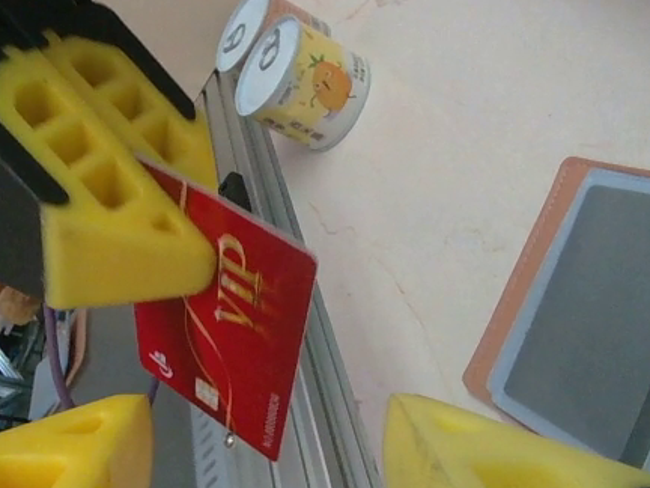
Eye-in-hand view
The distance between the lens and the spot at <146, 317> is 0.161 metres.
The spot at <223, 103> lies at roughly 0.626 metres from the camera.
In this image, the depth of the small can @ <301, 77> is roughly 0.372 metres.
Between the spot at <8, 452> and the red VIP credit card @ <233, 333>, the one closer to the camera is the spot at <8, 452>.
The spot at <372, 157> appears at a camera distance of 0.371 metres.
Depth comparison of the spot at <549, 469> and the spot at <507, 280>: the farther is the spot at <507, 280>.
